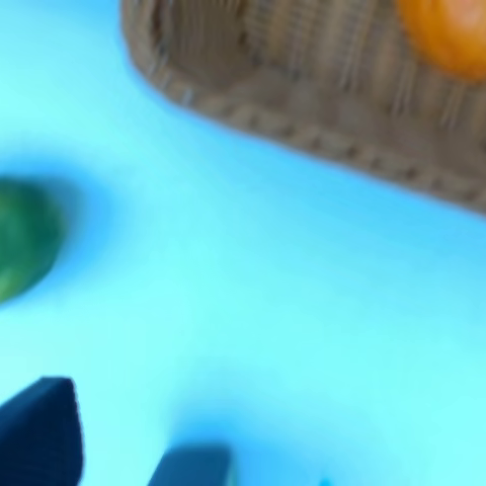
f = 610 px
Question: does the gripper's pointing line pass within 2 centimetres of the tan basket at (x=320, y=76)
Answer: Nope

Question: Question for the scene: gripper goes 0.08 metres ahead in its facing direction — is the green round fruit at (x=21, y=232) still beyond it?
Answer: Yep

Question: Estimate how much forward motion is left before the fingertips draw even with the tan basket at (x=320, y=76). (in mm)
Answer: ~182 millimetres

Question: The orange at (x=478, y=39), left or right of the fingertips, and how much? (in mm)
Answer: 62 millimetres right

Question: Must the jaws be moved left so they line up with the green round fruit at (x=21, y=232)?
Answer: Yep

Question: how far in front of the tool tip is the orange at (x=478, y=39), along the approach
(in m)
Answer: ~0.142 metres

